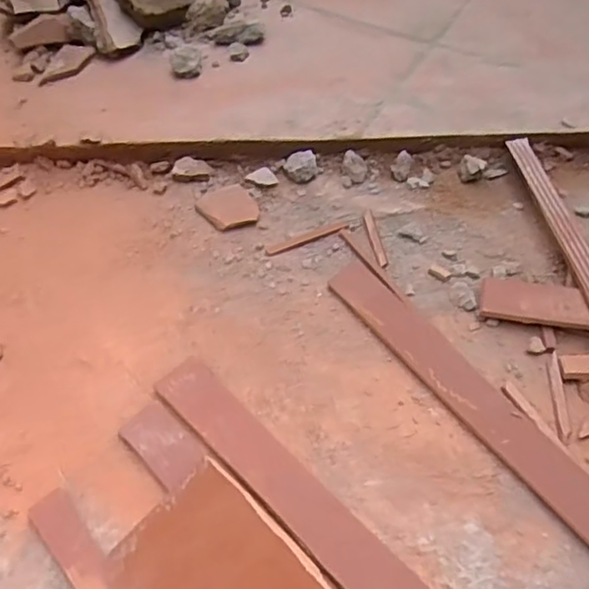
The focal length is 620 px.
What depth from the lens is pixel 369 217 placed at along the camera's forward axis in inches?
34.10

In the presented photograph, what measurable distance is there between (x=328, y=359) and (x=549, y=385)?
0.847 feet

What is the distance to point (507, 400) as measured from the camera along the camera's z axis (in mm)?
688

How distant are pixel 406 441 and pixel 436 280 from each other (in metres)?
0.230

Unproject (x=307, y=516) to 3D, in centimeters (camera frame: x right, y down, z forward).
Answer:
(1.3, 22.3, 62.1)

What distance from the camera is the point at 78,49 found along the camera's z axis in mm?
1039

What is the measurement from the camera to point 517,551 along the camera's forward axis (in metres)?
0.611

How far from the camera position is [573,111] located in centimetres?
93.4

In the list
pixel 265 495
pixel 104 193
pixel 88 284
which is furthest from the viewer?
pixel 104 193

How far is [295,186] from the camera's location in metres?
0.906

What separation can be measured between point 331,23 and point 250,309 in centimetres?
58.6

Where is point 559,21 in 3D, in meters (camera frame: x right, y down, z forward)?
(0.470, -0.485, 1.094)

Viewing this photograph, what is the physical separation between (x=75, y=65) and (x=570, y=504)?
0.960m

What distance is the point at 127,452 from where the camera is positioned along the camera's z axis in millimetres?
676

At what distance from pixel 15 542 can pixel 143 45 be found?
800 millimetres

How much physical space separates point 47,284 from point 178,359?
216 millimetres

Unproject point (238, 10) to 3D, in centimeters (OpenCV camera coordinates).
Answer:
(-10.1, -50.9, 110.5)

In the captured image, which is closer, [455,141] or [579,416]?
[579,416]

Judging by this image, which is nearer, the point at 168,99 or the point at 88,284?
the point at 88,284

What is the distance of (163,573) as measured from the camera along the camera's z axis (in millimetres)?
446

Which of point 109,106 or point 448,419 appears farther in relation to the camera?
point 109,106

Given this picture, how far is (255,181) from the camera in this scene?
914mm

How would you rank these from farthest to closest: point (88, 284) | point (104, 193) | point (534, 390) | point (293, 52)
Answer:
point (293, 52)
point (104, 193)
point (88, 284)
point (534, 390)
